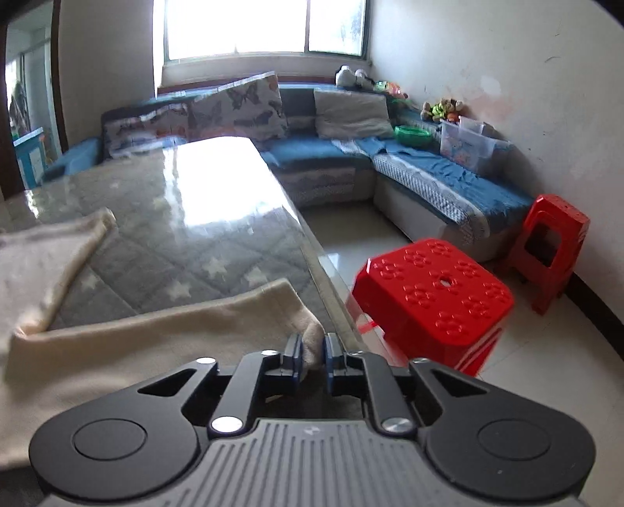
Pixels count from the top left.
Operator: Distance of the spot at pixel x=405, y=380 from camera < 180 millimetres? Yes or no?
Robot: Yes.
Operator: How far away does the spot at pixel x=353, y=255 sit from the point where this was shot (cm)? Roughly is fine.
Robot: 141 centimetres.
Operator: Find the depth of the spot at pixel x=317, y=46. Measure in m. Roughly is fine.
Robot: 2.30 metres.
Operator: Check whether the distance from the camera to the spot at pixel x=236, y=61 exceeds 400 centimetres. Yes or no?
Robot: No.
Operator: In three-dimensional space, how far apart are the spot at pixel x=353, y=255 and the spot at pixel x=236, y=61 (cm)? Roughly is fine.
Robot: 216 centimetres.
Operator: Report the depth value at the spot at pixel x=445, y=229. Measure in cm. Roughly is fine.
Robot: 120 centimetres.
